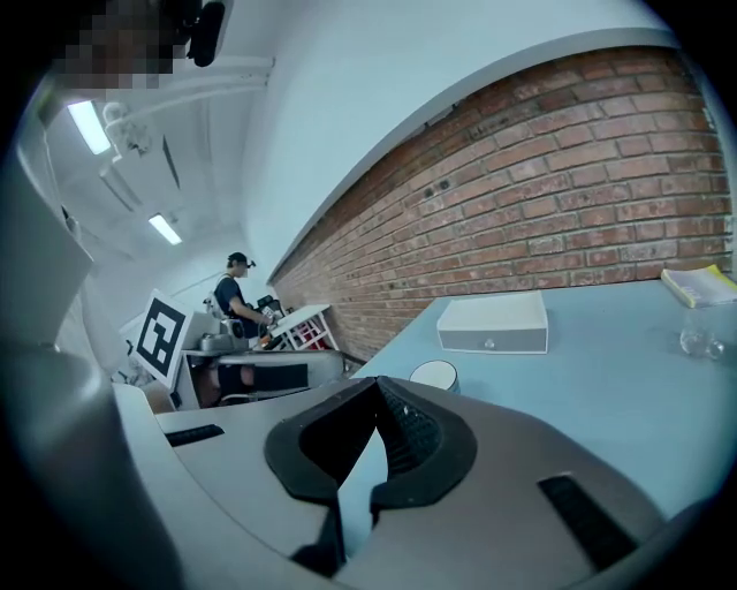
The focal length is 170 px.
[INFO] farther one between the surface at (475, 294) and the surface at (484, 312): The surface at (475, 294)
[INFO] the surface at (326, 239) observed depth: 124.1 cm
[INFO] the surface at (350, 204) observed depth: 91.0 cm
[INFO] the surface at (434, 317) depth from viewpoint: 61.1 cm
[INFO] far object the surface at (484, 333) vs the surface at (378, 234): The surface at (378, 234)
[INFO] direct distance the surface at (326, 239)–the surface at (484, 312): 116.1 cm
